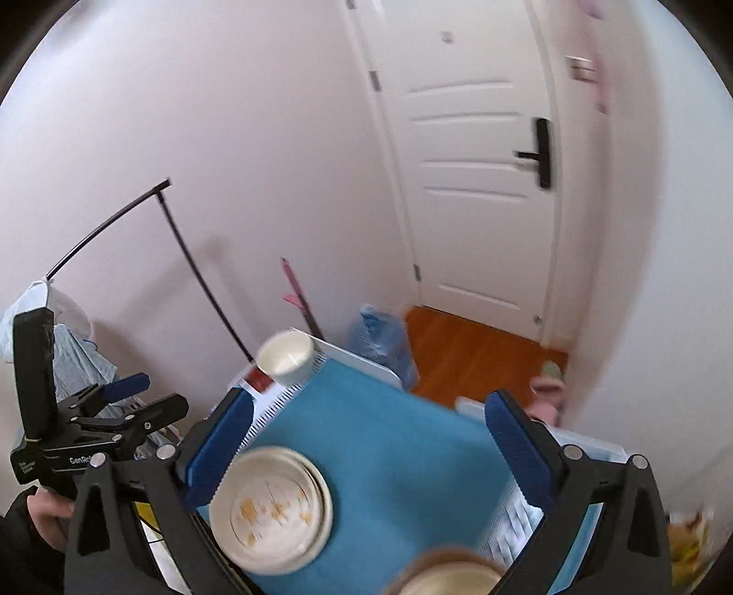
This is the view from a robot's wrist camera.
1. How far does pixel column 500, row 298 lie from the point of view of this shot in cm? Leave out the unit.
124.1
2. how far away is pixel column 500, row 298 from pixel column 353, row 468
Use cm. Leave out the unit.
116.3
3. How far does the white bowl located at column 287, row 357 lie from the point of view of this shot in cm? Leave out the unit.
50.6
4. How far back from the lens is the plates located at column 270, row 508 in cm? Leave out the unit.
28.8
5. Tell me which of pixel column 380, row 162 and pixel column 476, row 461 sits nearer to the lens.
pixel column 476, row 461
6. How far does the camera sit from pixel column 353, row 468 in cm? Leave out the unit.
32.7
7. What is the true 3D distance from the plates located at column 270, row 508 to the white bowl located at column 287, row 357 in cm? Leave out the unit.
28.1
